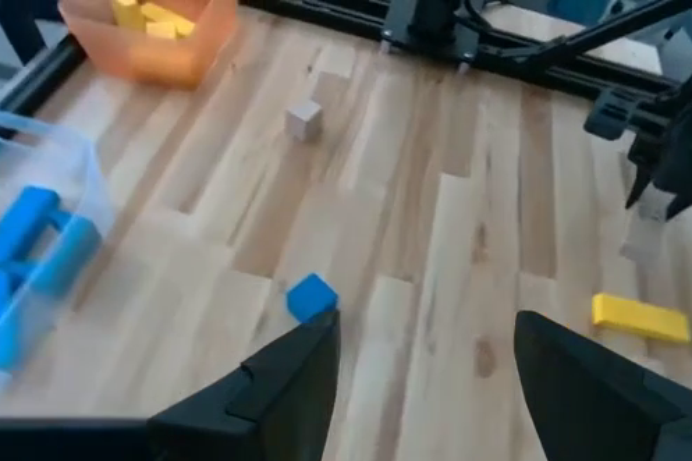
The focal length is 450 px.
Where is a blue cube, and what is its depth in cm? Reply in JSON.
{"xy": [312, 298], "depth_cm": 36.3}
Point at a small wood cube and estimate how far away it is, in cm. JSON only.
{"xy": [305, 113], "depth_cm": 46.7}
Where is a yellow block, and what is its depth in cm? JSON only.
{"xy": [628, 315], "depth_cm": 42.8}
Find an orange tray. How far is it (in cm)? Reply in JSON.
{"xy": [142, 57], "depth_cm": 46.8}
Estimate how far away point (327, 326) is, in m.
0.094
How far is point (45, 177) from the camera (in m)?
0.407
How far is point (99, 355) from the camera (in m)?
0.338
